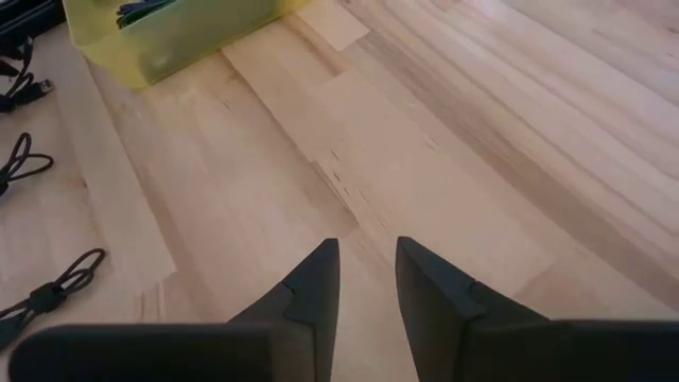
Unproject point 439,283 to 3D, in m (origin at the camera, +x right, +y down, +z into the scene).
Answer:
(0.022, 0.019, 0.074)

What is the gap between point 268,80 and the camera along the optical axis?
0.35 m

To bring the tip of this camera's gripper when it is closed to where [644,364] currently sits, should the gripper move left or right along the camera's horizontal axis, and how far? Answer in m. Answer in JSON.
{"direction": "right", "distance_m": 0.022}

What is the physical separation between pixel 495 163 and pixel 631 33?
0.18 metres

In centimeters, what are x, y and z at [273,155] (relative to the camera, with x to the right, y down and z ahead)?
(-5.7, -3.4, 30.8)

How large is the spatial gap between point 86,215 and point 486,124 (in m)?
0.36

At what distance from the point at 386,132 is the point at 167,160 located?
0.679ft

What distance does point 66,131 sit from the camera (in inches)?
14.35

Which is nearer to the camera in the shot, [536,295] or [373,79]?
[536,295]

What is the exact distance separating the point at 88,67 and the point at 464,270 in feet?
1.52

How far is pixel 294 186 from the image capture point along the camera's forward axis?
29.2cm

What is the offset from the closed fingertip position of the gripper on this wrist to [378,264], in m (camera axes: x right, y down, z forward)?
(0.020, 0.033, 0.143)

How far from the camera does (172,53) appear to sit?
35.4 centimetres

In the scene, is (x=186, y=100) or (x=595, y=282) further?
(x=186, y=100)

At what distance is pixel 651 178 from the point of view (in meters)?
0.25

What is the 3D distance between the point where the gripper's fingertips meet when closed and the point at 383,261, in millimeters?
148

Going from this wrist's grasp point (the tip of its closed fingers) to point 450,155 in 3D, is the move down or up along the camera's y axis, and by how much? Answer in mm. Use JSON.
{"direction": "up", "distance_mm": 50}

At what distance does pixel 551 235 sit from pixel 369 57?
22.5cm

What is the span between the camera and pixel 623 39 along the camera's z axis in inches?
11.91

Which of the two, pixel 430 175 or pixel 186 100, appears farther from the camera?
pixel 186 100

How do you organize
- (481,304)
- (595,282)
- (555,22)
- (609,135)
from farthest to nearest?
1. (555,22)
2. (609,135)
3. (595,282)
4. (481,304)

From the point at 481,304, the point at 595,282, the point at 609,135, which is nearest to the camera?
the point at 481,304

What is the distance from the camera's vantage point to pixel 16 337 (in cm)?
27.2

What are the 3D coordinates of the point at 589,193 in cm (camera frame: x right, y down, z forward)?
(18.5, 0.0, 25.0)

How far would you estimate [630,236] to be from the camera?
234 millimetres

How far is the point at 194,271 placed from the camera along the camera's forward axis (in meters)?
0.27

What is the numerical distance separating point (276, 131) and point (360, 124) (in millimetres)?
78
